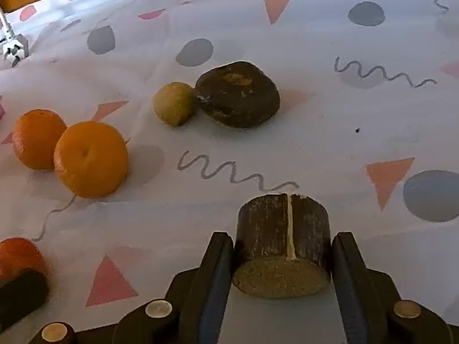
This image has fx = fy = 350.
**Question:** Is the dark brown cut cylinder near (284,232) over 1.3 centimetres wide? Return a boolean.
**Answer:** true

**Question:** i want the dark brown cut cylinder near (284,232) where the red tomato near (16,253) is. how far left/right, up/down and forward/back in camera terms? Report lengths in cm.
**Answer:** 12.3 to the left, 2.2 down, 1.3 forward

